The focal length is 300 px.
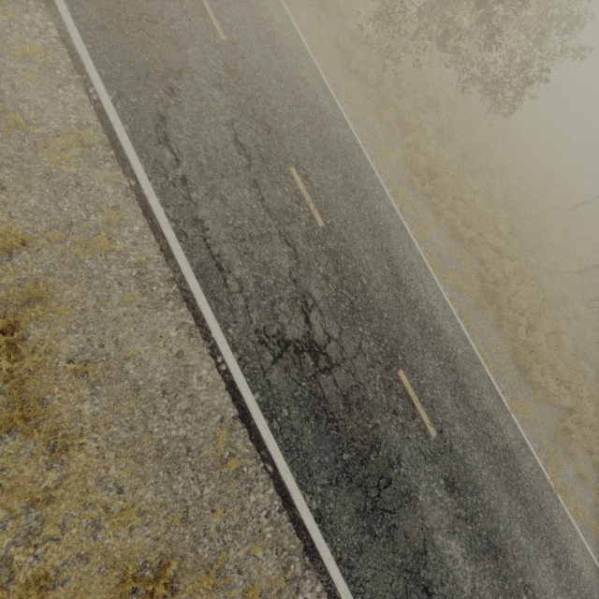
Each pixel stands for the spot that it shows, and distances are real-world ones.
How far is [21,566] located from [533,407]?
43.8 ft

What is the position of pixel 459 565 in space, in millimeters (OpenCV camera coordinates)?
(3393, 5661, 6367)

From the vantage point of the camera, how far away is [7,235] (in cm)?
448

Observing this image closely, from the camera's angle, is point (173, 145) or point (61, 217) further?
point (173, 145)

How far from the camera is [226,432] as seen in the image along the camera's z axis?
5.19 metres

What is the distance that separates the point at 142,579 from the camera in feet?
13.4

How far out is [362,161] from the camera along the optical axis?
9.77m

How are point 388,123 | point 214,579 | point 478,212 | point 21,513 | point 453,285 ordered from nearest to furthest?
point 21,513, point 214,579, point 453,285, point 388,123, point 478,212

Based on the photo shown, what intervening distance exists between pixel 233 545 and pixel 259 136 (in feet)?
28.0

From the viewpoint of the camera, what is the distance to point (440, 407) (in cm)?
766

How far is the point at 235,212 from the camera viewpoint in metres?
6.53

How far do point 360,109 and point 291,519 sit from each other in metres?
12.7

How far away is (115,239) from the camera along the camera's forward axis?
5.35m

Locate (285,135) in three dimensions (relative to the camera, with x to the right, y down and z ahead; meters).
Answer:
(-0.37, -4.47, 8.15)

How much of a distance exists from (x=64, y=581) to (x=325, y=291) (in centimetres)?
608

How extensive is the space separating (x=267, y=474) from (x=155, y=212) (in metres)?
5.22

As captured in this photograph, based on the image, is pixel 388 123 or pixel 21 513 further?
pixel 388 123

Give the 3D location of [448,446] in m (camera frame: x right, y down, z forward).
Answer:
(3.66, 3.61, 7.34)

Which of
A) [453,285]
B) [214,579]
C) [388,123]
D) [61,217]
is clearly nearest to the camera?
[214,579]

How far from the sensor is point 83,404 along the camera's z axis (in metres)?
4.38

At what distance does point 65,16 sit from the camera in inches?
242

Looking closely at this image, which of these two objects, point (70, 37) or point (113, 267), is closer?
point (113, 267)

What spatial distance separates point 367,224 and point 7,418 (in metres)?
8.31
